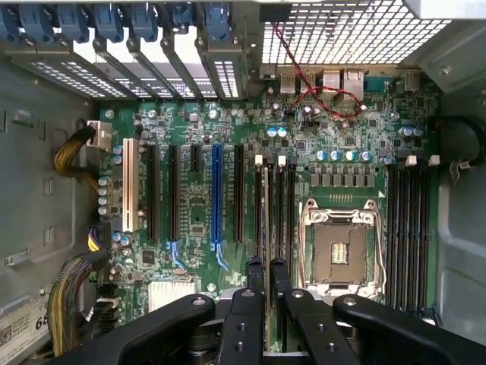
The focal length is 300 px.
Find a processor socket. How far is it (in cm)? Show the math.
Location: (340, 254)
Opposite edges: (298, 247), (381, 249)
Apparent size = √((381 - 298)² + (249 - 247)²) = 83 px
Real size ≈ 7.8 cm
Depth = focal length × real size / apparent size = 300 × 7.8 / 83 = 28.2 cm
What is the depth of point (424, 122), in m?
0.28
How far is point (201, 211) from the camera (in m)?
0.29
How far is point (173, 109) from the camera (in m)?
0.29
